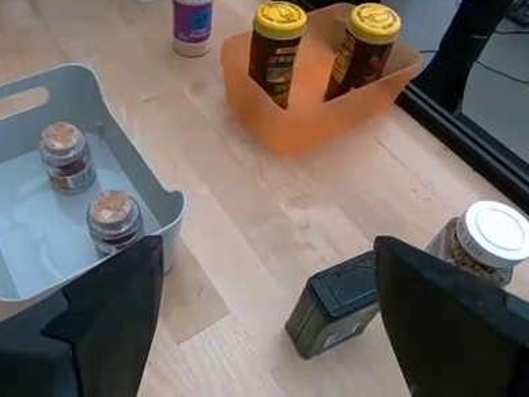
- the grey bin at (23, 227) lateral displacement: Left 183mm
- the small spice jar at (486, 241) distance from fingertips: 223mm
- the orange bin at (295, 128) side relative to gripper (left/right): Right
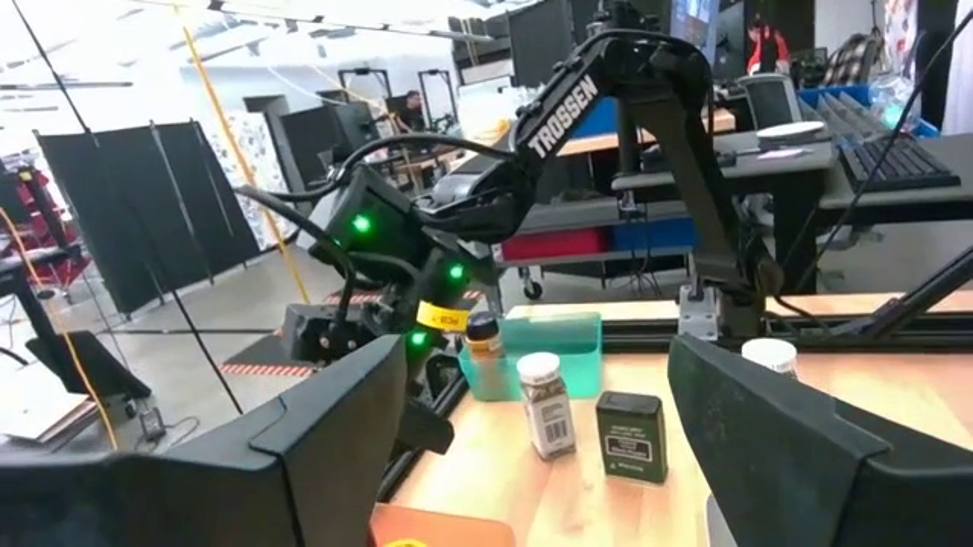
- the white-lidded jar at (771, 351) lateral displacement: Right 248mm
